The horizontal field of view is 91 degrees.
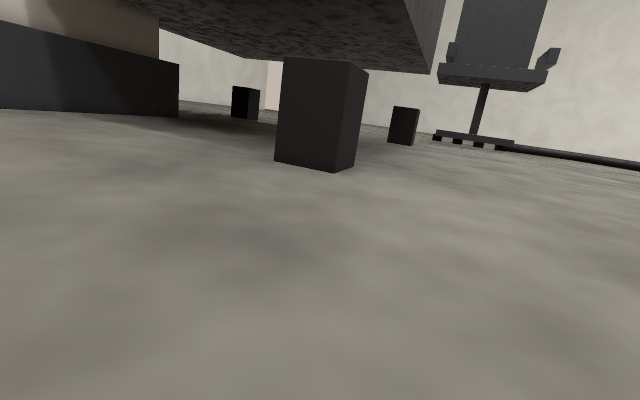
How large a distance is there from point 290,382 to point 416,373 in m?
0.052

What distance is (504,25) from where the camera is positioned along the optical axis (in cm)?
246.9

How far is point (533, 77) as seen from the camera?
2.076 m

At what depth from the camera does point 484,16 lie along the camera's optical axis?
250.5 cm

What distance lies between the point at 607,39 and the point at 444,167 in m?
6.937

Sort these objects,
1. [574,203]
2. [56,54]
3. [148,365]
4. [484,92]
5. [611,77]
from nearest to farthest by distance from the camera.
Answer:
[148,365] → [574,203] → [56,54] → [484,92] → [611,77]

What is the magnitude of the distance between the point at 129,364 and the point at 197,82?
5146mm

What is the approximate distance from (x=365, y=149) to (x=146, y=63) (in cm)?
80.3

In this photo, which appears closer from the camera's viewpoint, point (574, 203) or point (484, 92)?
point (574, 203)

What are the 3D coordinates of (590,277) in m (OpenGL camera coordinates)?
(0.216, -0.062, -0.252)

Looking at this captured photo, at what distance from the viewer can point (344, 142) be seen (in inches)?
21.62

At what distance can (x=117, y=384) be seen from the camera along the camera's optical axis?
106 millimetres

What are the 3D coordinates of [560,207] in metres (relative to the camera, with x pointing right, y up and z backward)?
(0.403, -0.013, -0.529)

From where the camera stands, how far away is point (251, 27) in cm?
111.2

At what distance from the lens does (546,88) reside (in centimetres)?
582.5

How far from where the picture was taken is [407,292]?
0.190 m

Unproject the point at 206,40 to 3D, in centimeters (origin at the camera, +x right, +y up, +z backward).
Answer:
(-53.8, 75.6, -149.7)

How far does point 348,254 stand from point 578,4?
25.022 ft

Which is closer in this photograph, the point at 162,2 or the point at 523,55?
the point at 162,2

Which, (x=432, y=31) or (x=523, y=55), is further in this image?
(x=523, y=55)

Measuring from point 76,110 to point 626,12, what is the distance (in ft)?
25.425

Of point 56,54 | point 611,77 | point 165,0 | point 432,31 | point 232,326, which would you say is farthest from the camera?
point 611,77

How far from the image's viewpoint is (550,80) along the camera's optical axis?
18.962ft
